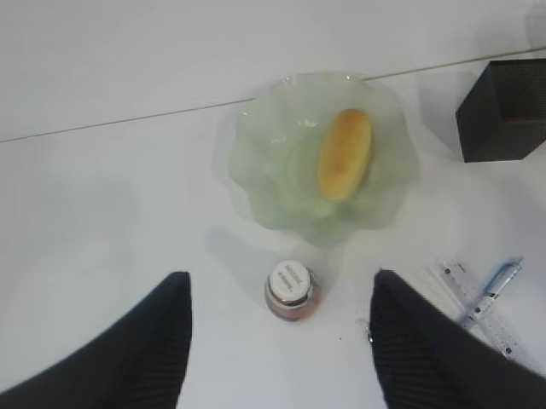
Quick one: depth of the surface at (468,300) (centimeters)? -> 47.3
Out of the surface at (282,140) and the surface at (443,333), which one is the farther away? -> surface at (282,140)
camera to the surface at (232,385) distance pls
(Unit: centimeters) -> 46.2
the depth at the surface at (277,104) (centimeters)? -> 53.1
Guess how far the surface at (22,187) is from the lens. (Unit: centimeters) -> 55.9
